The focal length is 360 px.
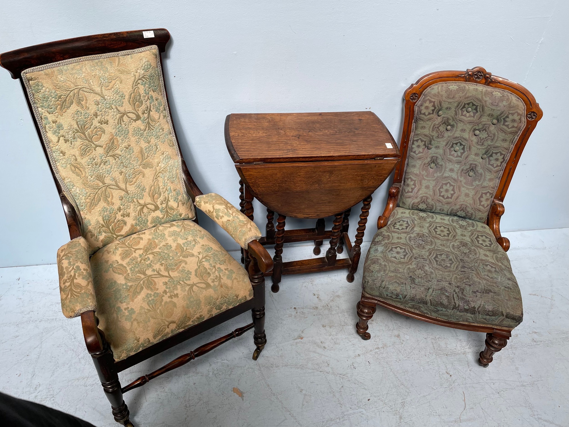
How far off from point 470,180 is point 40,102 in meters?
1.92

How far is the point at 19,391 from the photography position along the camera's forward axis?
1567 millimetres

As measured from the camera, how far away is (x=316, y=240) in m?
2.21

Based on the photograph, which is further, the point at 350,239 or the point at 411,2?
the point at 350,239

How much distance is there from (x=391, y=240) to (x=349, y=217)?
547 millimetres

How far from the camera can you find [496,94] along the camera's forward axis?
1684mm

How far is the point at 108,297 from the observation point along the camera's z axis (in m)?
1.29

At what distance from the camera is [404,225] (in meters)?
1.80

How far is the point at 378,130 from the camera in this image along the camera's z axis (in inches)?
67.0

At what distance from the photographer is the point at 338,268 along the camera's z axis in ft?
6.95

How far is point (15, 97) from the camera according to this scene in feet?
5.24

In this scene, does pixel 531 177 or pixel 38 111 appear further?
pixel 531 177

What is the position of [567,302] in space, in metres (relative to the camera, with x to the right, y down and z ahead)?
(1.64, 0.52, 2.08)

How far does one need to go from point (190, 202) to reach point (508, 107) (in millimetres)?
1548

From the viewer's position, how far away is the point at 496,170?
1786 mm

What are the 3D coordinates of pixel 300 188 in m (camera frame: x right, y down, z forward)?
(0.07, -0.11, 1.59)

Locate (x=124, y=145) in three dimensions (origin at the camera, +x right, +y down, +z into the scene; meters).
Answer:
(-0.66, -0.28, 1.48)

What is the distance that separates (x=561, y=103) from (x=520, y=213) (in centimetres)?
79

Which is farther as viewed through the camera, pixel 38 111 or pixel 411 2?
pixel 411 2

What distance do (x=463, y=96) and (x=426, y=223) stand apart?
2.08ft

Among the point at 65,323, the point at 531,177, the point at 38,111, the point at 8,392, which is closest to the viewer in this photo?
the point at 38,111

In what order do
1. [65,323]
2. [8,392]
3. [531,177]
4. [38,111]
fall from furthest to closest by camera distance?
[531,177]
[65,323]
[8,392]
[38,111]

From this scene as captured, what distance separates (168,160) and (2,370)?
122 centimetres
